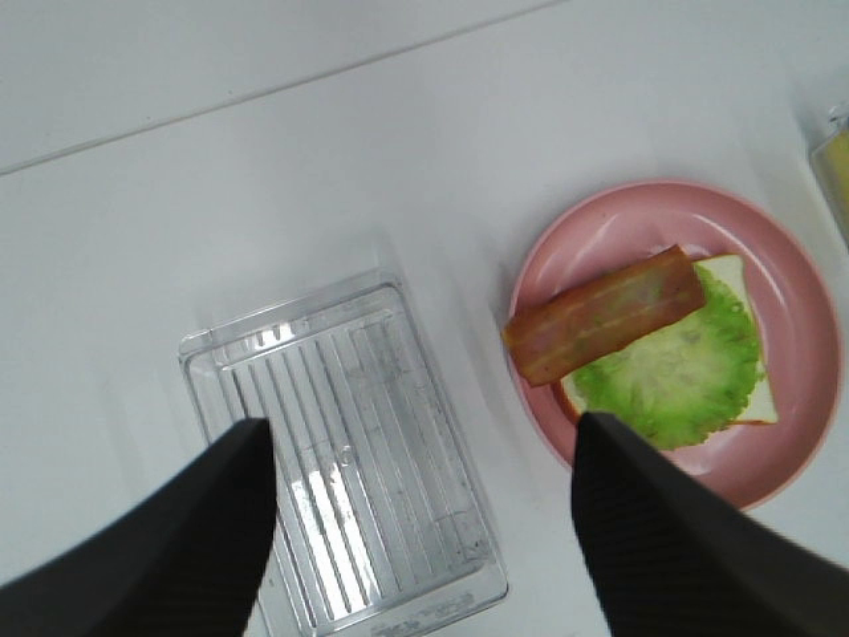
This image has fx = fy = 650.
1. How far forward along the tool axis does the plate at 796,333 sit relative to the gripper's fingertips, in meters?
Approximately 0.283 m.
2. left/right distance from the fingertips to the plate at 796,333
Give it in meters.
It comes to 0.245 m right.
